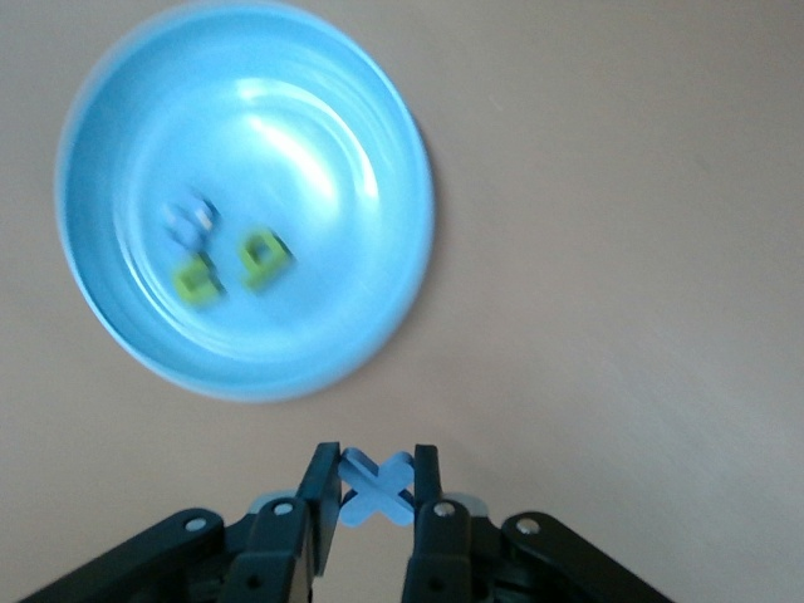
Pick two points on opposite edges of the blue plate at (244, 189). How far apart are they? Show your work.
Physical size ≈ 19.9 cm
Opposite edges: (57, 202), (432, 202)
Apparent size = 432 - 57 = 375 px
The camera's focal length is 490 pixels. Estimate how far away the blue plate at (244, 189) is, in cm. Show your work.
Depth = focal length * physical size / apparent size = 490 * 19.9 / 375 = 26.0 cm
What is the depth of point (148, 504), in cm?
29.6
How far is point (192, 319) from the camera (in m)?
0.274
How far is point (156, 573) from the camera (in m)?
0.095
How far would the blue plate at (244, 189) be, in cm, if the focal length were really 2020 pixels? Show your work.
Depth = focal length * physical size / apparent size = 2020 * 19.9 / 375 = 107.2 cm
